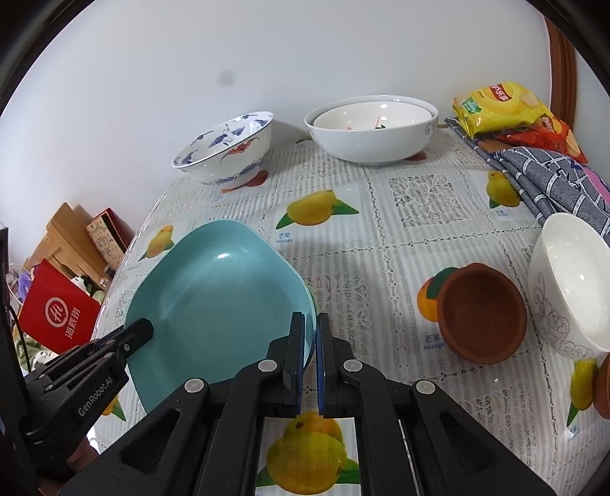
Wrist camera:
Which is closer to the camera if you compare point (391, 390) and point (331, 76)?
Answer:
When point (391, 390) and point (331, 76) are compared by distance to the camera, the closer is point (391, 390).
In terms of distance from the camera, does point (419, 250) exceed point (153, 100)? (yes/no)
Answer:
No.
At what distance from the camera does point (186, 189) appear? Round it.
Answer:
Point (186, 189) appears at a camera distance of 40 centimeters.
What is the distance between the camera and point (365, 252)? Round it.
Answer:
By my estimate, point (365, 252) is 21 centimeters from the camera.
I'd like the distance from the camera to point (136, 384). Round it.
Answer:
The picture puts point (136, 384) at a depth of 11 centimeters.
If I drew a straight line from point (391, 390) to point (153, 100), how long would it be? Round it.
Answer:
The direct distance between point (391, 390) and point (153, 100) works out to 57 centimeters.
